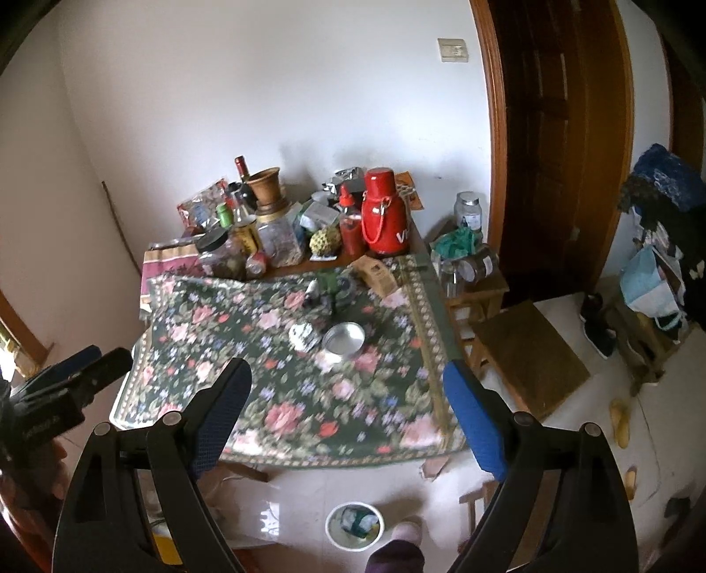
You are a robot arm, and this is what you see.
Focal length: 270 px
Q1. Does this frame include the round metal tin? Format: JSON
A1. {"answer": true}

Q2. Find a crumpled silvery wad. Give the pixel, then the depth in millimetres. Format: JSON
A2. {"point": [303, 335], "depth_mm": 461}

Q3. Find the dark floral cloth and give the pixel. Format: JSON
A3. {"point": [264, 388]}

Q4. how far between the spot at x=156, y=369 and the red thermos at x=381, y=218
Report lengths in millimetres. Format: JSON
A4. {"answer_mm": 621}

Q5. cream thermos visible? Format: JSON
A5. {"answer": false}

